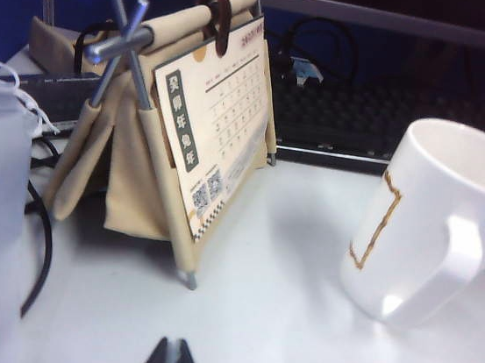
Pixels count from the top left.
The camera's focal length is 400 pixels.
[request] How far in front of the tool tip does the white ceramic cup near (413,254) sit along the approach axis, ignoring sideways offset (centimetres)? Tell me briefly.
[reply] 12.3 centimetres in the pointing direction.
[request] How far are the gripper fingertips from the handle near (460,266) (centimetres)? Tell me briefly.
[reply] Estimated at 16.9 centimetres.
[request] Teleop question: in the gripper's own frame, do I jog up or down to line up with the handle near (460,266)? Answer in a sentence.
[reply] For pointing at the handle near (460,266), the required vertical shift in the gripper's frame is down.
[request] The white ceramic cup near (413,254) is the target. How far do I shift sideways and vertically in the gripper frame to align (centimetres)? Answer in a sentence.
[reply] Move the gripper 12.7 centimetres right and 7.1 centimetres down.
